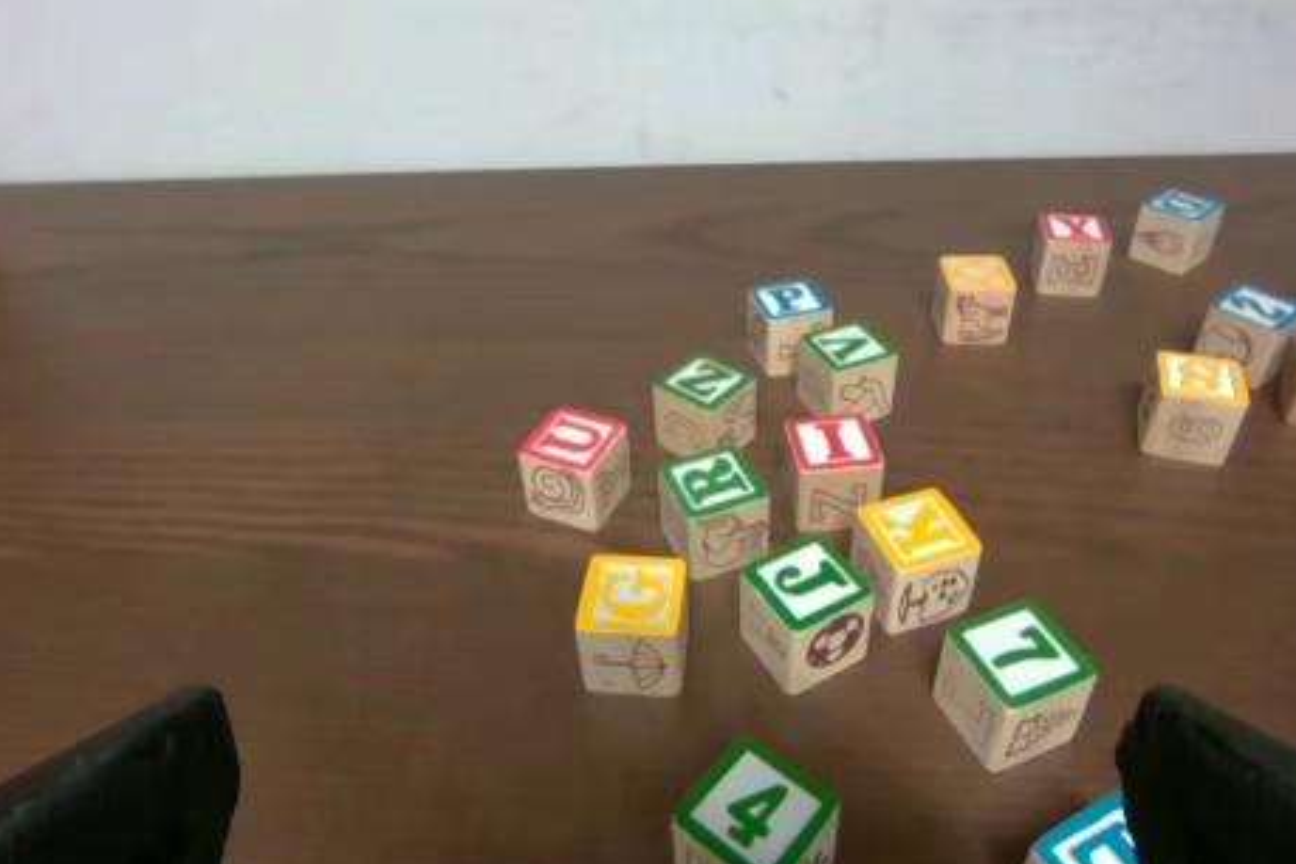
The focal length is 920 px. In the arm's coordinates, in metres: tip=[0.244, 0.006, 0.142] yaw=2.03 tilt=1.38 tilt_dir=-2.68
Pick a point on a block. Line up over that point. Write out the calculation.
Block: at (571, 453)
Spot straight below the gripper: below the image
Error right in the image ≈ -0.038 m
Error up in the image ≈ 0.197 m
Image right, in the arm's axes = (cos(yaw), sin(yaw)) = (cos(2.03), sin(2.03)) = (-0.443, 0.896)
Image up, in the arm's axes = (-sin(yaw), cos(yaw)) = (-0.896, -0.443)
Move = error right · image right + error up · image up = -0.038 · (-0.443, 0.896) + 0.197 · (-0.896, -0.443) = (-0.160, -0.121) m
Goal = tip + move = (0.244, 0.006) + (-0.160, -0.121) = (0.084, -0.115) m
Distance to move = √((-0.160)² + (-0.121)²) = 0.201 m
Lined up to begin with (within 0.02 m)? 0.201 ≥ 0.02, so no
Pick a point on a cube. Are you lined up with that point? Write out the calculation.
Cube: at (1017, 679)
Spot straight below the gripper: below the image
Error right in the image ≈ 0.090 m
Error up in the image ≈ 0.097 m
Image right, in the arm's axes = (cos(yaw), sin(yaw)) = (cos(2.03), sin(2.03)) = (-0.443, 0.896)
Image up, in the arm's axes = (-sin(yaw), cos(yaw)) = (-0.896, -0.443)
Move = error right · image right + error up · image up = 0.090 · (-0.443, 0.896) + 0.097 · (-0.896, -0.443) = (-0.127, 0.038) m
Goal = tip + move = (0.244, 0.006) + (-0.127, 0.038) = (0.117, 0.044) m
Distance to move = √((-0.127)² + 0.038²) = 0.133 m
Lined up (within 0.02 m)? 0.133 ≥ 0.02, so no
